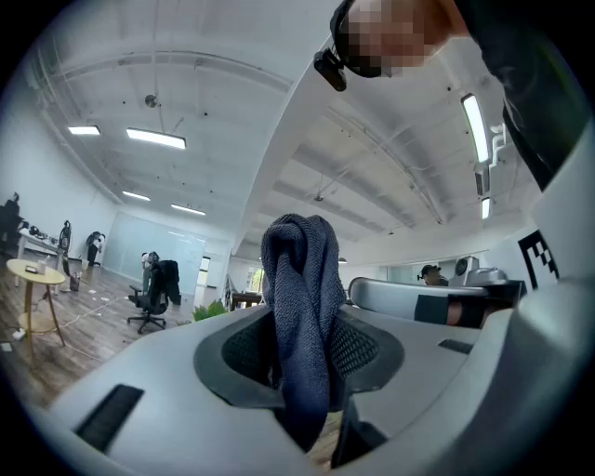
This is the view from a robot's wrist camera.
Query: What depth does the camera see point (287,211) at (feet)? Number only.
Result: 16.5
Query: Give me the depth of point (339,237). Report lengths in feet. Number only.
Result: 21.5
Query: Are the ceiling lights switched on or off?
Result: Switched on.
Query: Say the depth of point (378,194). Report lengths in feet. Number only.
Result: 11.1
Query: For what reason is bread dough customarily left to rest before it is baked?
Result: Bread dough is left to rest so that the yeast can produce gas and cause the dough to rise.
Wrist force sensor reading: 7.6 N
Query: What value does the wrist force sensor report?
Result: The wrist force sensor reports 7.6 N.
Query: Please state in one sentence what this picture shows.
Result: The picture is a wide-angle view from a gripper-mounted camera, showing a dark blue cloth at the gripper with a large, bright indoor workspace behind it.
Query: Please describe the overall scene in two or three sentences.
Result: A fisheye camera looks past the pale grey body of a device, where a dark textured cloth hangs in the centre, into a spacious white room with a wood-look floor. A small round table and a black office chair stand on the left, and a person with a blurred face leans in at the upper right. Bright rectangular lights are mounted on the white ceiling, which has exposed beams and pipes.
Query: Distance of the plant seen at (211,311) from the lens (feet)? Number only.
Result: 1.8
